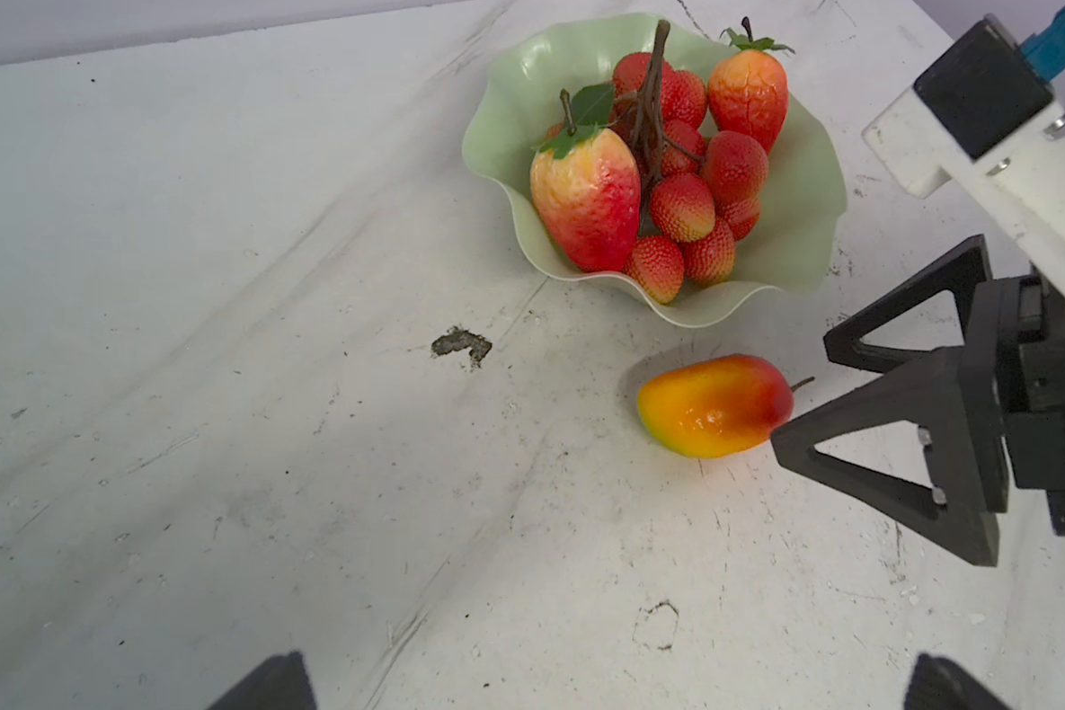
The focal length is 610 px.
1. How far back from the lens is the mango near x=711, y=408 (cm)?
30.2 centimeters
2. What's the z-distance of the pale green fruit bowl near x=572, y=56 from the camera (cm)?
39.5 centimeters
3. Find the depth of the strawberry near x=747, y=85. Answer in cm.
36.0 centimeters
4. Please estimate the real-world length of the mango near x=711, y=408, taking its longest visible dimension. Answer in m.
0.078 meters
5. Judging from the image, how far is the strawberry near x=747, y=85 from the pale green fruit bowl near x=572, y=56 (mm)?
116 millimeters
